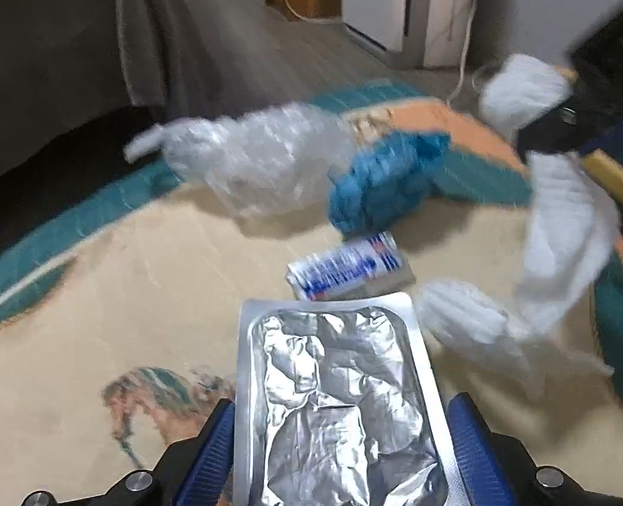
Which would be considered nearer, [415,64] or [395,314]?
[395,314]

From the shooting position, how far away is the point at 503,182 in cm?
22.2

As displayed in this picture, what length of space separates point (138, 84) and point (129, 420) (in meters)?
0.523

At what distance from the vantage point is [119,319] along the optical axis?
0.184 metres

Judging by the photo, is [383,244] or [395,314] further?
[383,244]

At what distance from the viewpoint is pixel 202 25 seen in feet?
4.727

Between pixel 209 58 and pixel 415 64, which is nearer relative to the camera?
pixel 209 58

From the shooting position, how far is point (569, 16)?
588 millimetres

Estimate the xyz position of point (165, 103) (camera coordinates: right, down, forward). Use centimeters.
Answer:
(-24.0, -25.0, 56.0)

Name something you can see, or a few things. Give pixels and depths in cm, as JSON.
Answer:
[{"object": "plastic bag", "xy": [252, 165], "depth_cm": 20.3}, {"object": "crumpled glove", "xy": [387, 181], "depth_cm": 18.0}, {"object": "foil blister pack", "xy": [340, 420], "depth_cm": 10.5}, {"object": "small box", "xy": [348, 271], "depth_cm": 17.9}]

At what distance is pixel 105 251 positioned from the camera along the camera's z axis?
0.210 meters

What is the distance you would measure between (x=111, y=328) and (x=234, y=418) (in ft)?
0.359

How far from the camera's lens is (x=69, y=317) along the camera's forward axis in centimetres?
18.5

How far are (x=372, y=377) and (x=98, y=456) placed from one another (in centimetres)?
13.2

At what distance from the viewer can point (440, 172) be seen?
0.760 ft

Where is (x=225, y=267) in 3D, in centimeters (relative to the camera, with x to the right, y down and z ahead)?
(-4.5, 0.7, 20.0)

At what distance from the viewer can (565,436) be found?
0.122 m

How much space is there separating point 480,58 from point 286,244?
1.048m
